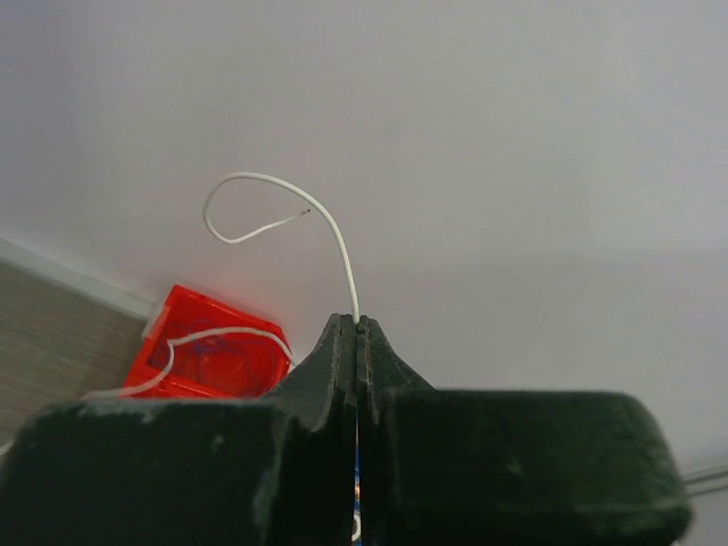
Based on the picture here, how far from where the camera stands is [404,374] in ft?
0.310

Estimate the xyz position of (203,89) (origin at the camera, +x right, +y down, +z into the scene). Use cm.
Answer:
(-13.8, -15.9, 37.8)

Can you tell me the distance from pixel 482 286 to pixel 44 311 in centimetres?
50.4

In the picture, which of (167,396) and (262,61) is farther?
(167,396)

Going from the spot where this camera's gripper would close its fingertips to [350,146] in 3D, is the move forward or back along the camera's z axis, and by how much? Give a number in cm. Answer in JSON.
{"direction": "forward", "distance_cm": 25.3}

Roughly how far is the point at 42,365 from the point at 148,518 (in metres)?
0.565

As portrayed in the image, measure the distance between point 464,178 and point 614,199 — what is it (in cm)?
14.2

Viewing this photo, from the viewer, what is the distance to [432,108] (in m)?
0.371

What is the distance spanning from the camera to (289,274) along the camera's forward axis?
0.528 m

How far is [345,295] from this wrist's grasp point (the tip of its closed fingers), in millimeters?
393

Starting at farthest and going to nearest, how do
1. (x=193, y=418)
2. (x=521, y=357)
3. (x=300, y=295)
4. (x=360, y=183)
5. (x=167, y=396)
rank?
1. (x=521, y=357)
2. (x=300, y=295)
3. (x=167, y=396)
4. (x=360, y=183)
5. (x=193, y=418)

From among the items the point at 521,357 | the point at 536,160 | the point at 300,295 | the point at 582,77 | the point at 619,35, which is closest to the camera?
the point at 619,35

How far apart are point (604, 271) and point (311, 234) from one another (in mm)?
316

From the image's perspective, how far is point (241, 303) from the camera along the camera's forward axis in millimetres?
573

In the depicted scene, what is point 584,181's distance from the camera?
15.90 inches

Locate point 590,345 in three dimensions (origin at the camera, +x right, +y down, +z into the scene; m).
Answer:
(0.285, 0.088, 0.561)

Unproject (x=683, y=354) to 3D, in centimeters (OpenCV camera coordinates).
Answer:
(40.0, 9.9, 55.5)

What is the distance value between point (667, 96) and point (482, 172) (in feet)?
0.492

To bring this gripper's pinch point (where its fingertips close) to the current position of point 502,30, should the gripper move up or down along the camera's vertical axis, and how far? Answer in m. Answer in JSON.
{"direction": "up", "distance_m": 0.198}

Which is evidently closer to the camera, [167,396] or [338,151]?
[338,151]

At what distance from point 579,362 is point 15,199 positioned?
0.704m

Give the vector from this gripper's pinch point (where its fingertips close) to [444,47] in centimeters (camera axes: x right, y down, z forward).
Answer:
(6.3, -19.2, 18.8)

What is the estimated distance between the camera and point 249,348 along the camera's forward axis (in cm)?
59.7

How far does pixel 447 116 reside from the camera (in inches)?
14.76

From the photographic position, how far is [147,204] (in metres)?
0.473

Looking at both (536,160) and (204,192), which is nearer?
(536,160)

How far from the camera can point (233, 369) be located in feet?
1.945
